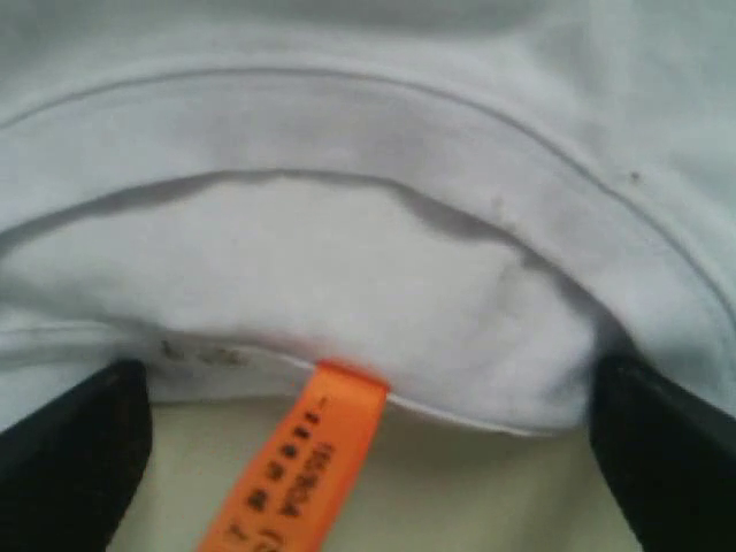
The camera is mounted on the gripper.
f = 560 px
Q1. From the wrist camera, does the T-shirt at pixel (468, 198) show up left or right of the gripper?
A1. right

